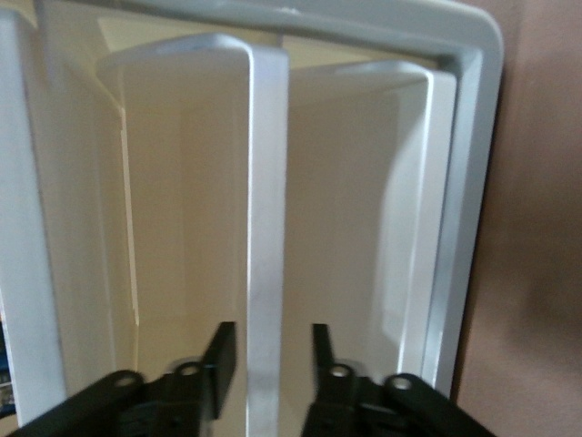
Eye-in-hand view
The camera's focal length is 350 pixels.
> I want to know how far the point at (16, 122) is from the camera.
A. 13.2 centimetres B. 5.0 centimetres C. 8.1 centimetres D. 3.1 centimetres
C
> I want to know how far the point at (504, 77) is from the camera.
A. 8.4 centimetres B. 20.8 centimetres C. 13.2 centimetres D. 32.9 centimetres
C
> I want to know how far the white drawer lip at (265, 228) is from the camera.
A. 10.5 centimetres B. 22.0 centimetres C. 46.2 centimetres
A
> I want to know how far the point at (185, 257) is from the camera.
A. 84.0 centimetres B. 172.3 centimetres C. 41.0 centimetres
C
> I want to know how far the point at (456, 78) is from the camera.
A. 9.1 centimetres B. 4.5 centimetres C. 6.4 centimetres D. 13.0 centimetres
D
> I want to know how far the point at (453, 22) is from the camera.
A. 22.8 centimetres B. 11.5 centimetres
B
